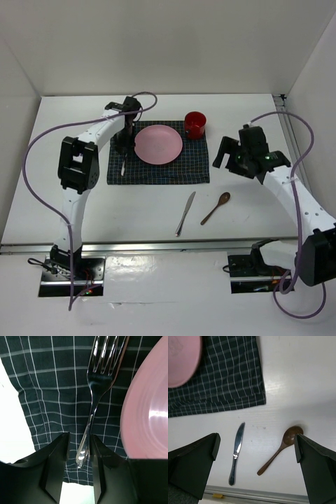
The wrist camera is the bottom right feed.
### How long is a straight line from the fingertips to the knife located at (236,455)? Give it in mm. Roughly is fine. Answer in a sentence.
Distance is 214 mm.

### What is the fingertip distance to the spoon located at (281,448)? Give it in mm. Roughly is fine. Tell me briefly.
roughly 154 mm

